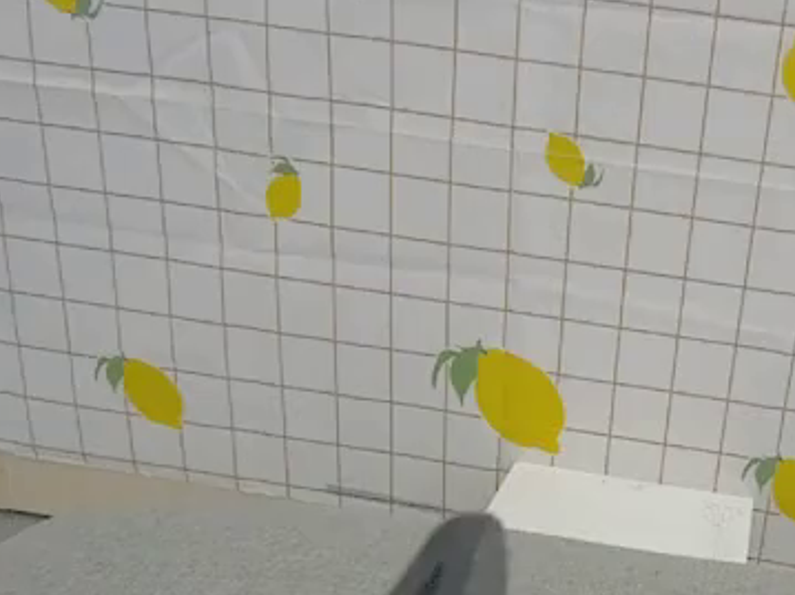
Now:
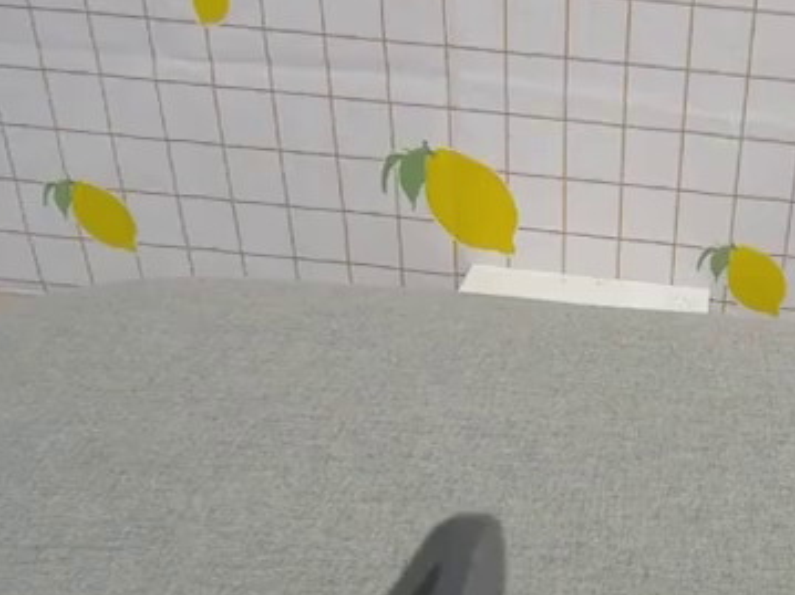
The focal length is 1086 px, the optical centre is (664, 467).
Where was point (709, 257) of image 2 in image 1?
[755, 467]
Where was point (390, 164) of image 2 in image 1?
[443, 361]
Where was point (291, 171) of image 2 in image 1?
[343, 361]
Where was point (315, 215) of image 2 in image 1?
[363, 404]
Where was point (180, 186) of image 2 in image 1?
[232, 369]
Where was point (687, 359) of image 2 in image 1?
out of view
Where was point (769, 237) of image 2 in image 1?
out of view
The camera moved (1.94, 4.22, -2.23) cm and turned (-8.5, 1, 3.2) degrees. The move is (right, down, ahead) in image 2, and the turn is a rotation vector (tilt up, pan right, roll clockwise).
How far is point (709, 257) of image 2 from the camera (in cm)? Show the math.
Same point in image 1: (755, 467)
Lens distortion: small
Without the rotation = (755, 467) rotated by (8.5, -1, -3.2) degrees = (732, 300)
Disparity in y = 300 - 257 = 43 px
Pixels from centre = 300 - 467 = -167 px
Depth = (focal length * move down - pixels from centre * move ahead) / disparity = (1086 * 4.22 - (-167) * (-2.23)) / 43 = (4582.92 - 372.41) / 43 = 4210.51 / 43 = 97.9 cm
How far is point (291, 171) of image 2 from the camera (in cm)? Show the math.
Same point in image 1: (343, 361)
Lens distortion: small
Without the rotation = (343, 361) rotated by (8.5, -1, -3.2) degrees = (304, 213)
Disparity in y = 213 - 171 = 42 px
Pixels from centre = 213 - 467 = -254 px
Depth = (focal length * move down - pixels from centre * move ahead) / disparity = (1086 * 4.22 - (-254) * (-2.23)) / 42 = (4582.92 - 566.42) / 42 = 4016.5 / 42 = 95.6 cm
